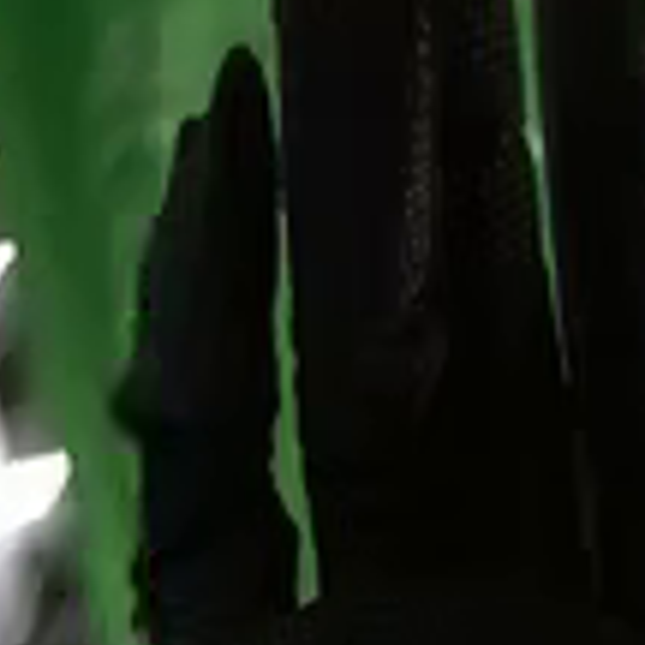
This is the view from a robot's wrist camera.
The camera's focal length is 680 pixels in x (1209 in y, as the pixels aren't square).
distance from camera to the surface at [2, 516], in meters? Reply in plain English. About 3.52 m.
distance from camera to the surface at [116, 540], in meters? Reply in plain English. About 1.57 m.
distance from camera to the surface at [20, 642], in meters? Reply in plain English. About 3.39 m.
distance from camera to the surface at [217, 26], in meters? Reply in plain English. About 1.29 m.
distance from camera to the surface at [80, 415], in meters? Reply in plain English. About 1.48 m.
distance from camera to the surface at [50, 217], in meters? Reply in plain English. About 1.38 m.
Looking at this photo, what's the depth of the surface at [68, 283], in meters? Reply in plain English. Looks like 1.41 m.
